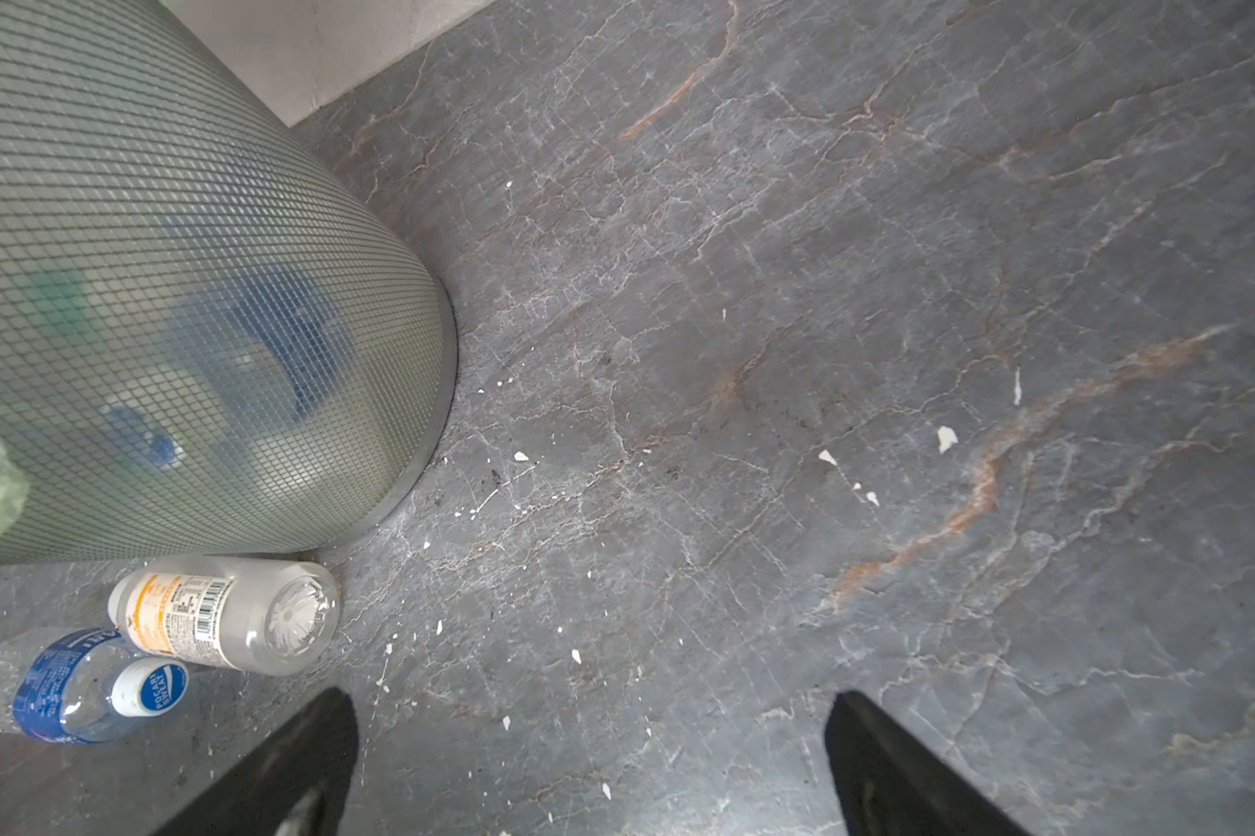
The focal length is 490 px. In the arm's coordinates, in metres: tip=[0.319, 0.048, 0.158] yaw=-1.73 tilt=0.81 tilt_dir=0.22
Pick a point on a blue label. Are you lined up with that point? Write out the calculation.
Blue label: at (38, 699)
Where the gripper would land, going straight down: (699, 631)
Offset right in the picture ≈ -0.386 m
Offset up in the picture ≈ -0.043 m
Picture right, in the arm's axes = (cos(yaw), sin(yaw)) = (cos(-1.73), sin(-1.73)) = (-0.159, -0.987)
Picture up, in the arm's axes = (-sin(yaw), cos(yaw)) = (0.987, -0.159)
Move = offset right · picture right + offset up · picture up = -0.386 · (-0.159, -0.987) + (-0.043) · (0.987, -0.159) = (0.019, 0.388) m
Target = tip + move = (0.319, 0.048) + (0.019, 0.388) = (0.338, 0.436) m
Distance to move = √(0.019² + 0.388²) = 0.388 m
Lined up (within 0.02 m)? 0.388 ≥ 0.02, so no
